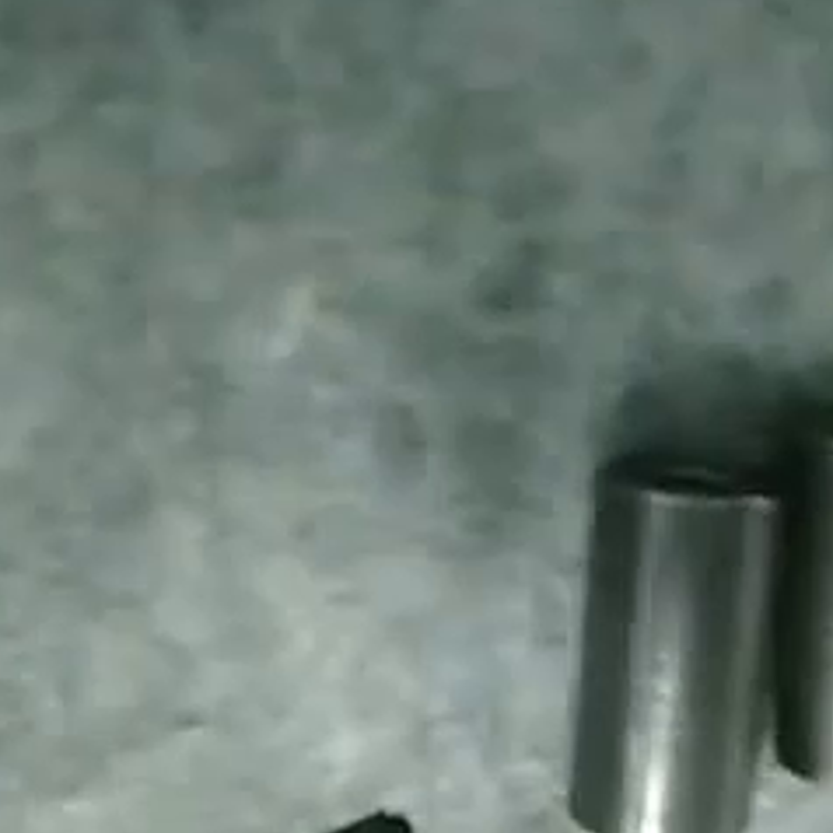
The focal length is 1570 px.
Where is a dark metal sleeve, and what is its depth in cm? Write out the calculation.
Position in the image: (673, 698)
Edge pixels: (582, 651), (763, 664)
Span in the image = sqrt((763 - 582)^2 + (664 - 651)^2) = 181 px
Physical span: about 1.7 cm
Distance = focal length * physical span / span in the image = 1570 * 1.7 / 181 = 14.7 cm
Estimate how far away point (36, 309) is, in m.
0.134
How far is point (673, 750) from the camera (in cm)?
14.5
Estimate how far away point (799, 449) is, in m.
0.148
